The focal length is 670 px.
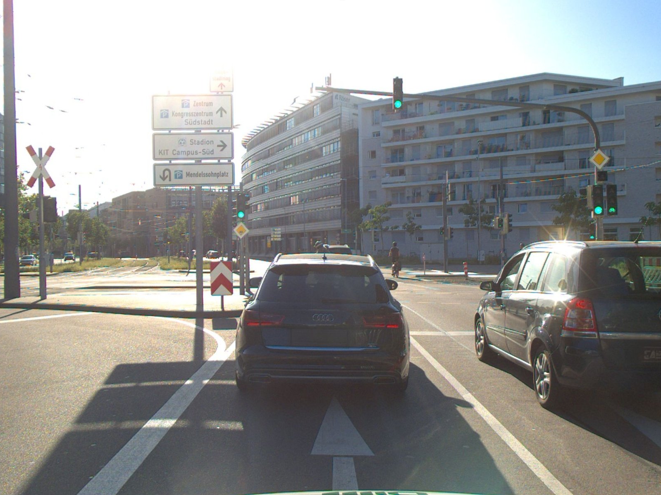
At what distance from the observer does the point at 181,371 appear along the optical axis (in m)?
8.33

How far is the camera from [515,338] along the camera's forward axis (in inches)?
306

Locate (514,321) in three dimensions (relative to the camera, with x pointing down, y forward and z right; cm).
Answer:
(84, 786, 217)

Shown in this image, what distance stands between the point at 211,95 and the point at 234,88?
1.95 ft

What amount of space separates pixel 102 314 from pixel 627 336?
44.3 feet

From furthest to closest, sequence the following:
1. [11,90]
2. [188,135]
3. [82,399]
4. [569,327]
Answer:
[11,90] → [188,135] → [82,399] → [569,327]

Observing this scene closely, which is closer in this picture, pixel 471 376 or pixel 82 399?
pixel 82 399

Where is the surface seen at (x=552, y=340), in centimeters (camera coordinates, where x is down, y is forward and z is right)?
(88, 659, 220)

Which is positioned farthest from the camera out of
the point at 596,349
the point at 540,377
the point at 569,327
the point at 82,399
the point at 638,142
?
the point at 638,142

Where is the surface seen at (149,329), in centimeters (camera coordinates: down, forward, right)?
(148, 1273, -344)

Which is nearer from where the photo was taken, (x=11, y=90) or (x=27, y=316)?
(x=27, y=316)

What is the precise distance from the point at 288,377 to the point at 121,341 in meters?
5.96

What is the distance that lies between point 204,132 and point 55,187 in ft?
21.6

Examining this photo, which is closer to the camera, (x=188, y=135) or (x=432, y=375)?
(x=432, y=375)

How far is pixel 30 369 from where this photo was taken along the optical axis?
887cm

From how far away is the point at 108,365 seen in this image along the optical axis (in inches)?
359

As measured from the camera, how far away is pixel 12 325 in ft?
46.7

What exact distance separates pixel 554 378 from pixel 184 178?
38.9ft

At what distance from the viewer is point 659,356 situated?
5.70 metres

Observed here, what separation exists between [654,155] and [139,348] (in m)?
75.3

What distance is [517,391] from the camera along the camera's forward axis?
727 centimetres

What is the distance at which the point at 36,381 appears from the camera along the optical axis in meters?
8.12

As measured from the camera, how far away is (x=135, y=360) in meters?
9.42
